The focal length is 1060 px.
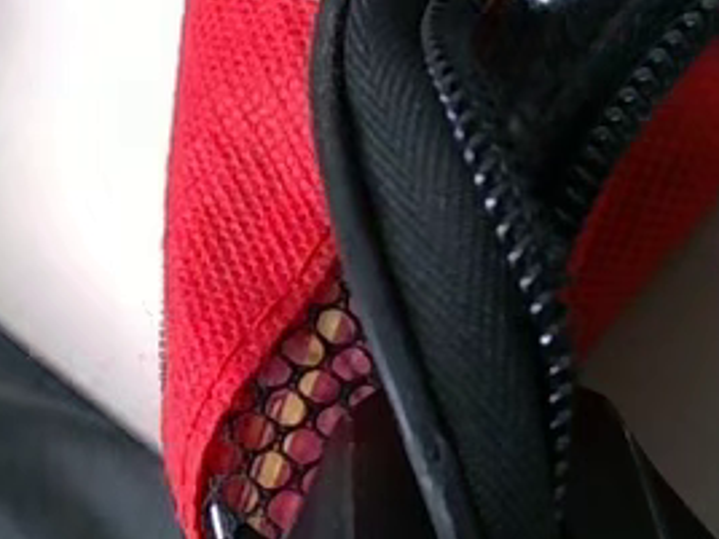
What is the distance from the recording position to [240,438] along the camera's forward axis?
97mm

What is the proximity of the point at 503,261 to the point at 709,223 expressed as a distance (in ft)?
0.138

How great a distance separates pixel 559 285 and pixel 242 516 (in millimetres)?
41

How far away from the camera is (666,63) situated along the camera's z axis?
0.087m

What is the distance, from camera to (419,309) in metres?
0.069

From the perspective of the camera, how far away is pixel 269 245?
9.9 centimetres

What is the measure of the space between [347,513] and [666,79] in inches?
1.76

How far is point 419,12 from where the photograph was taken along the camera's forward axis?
0.272 ft

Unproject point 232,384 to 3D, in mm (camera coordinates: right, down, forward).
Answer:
(-12, 11, 96)

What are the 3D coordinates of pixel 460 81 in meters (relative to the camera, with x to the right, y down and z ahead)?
(0.007, -0.014, 0.078)

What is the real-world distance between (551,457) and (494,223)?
0.016 metres

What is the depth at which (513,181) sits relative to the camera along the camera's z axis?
0.241 feet

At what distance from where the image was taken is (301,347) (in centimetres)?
9.6

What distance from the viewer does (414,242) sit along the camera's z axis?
0.071 metres

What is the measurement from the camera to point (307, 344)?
96 millimetres

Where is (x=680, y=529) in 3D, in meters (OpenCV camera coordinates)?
(0.021, 0.017, 0.069)
